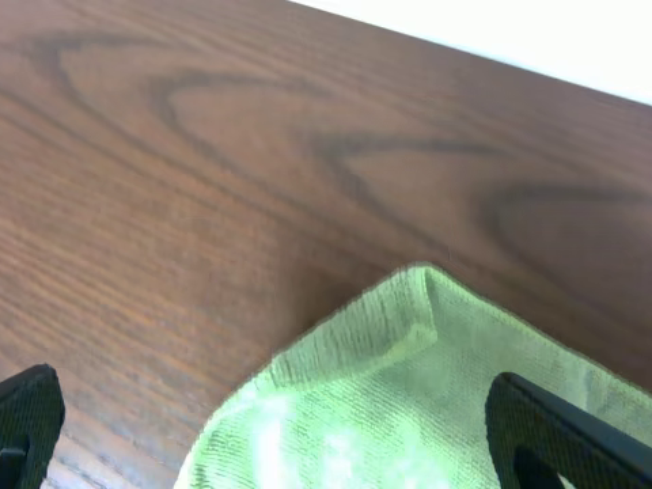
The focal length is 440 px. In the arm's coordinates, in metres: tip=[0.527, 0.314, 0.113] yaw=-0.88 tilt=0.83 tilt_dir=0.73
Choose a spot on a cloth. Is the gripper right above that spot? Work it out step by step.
Cloth: pixel (357, 414)
Where the gripper would land: (282, 418)
Offset right in the image ≈ 0.034 m
Offset up in the image ≈ 0.002 m
Image right, in the arm's axes = (cos(yaw), sin(yaw)) = (cos(-0.88), sin(-0.88)) = (0.637, -0.771)
Image up, in the arm's axes = (-sin(yaw), cos(yaw)) = (0.771, 0.637)
Move = offset right · image right + offset up · image up = 0.034 · (0.637, -0.771) + 0.002 · (0.771, 0.637) = (0.023, -0.025) m
New position = tip + move = (0.527, 0.314) + (0.023, -0.025) = (0.550, 0.289) m
Distance to move = √(0.023² + (-0.025)²) = 0.034 m
Lined up (within 0.02 m)? 0.034 ≥ 0.02, so no
